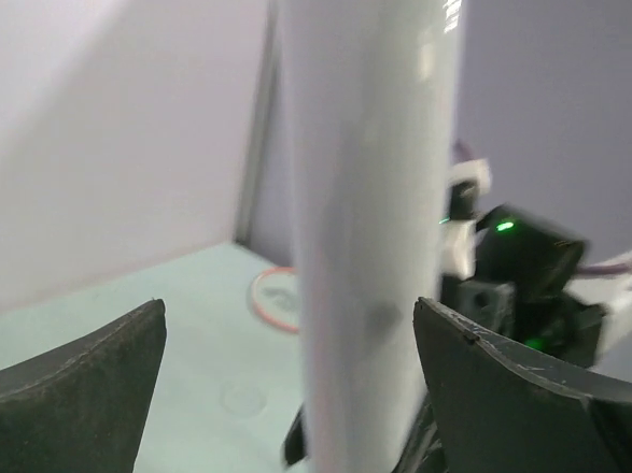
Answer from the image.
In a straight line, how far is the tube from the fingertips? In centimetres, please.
Around 8.3 centimeters
